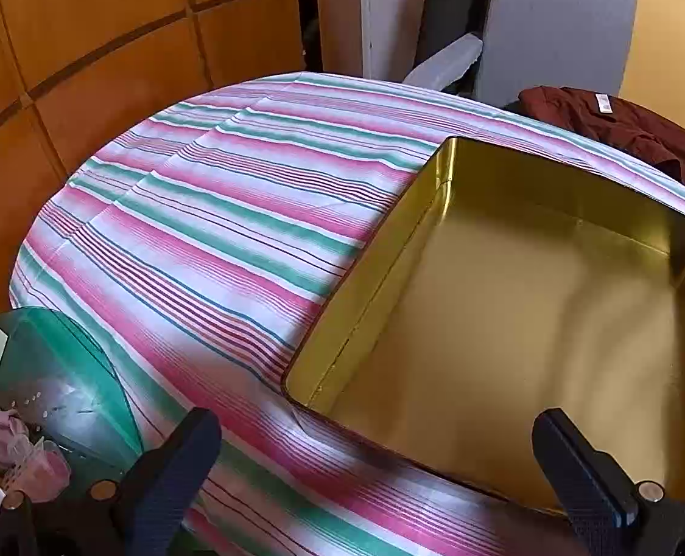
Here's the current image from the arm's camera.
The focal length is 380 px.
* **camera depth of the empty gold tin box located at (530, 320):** 23.7 cm.
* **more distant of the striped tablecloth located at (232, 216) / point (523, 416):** The striped tablecloth located at (232, 216).
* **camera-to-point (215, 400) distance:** 21.9 cm.
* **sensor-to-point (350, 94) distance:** 51.4 cm.
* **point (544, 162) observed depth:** 28.4 cm.
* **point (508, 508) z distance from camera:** 15.6 cm.
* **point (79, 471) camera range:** 19.7 cm.
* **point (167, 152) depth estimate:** 46.0 cm.
